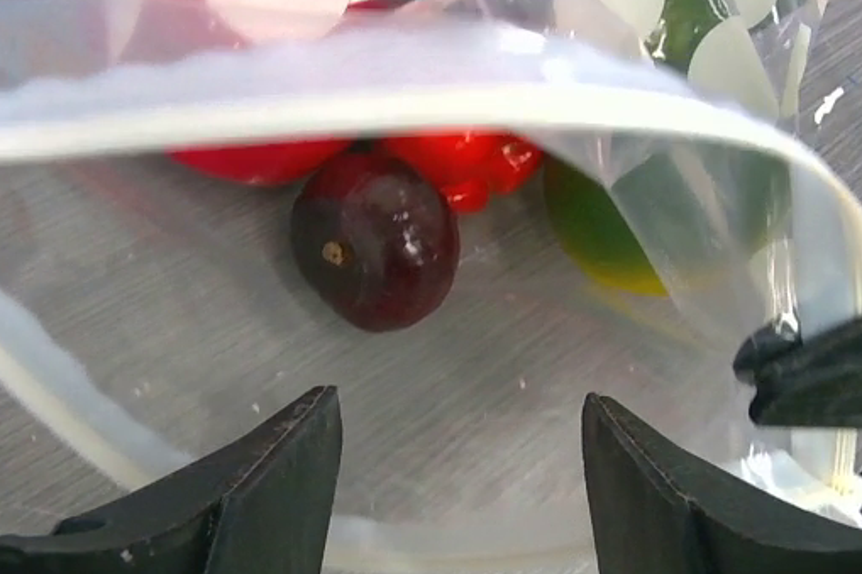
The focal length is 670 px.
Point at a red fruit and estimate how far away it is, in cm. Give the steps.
Pixel: (373, 234)
Edges: (309, 182), (442, 301)
Size in the image = √((442 - 309)² + (301 - 182)²) = 178 px
Real size ≈ 5.1 cm
Distance from the camera = focal length · real size / size in the image = 670 · 5.1 / 178 = 19.2 cm
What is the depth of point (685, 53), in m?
0.17
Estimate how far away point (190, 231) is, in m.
0.21
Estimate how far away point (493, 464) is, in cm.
23.8
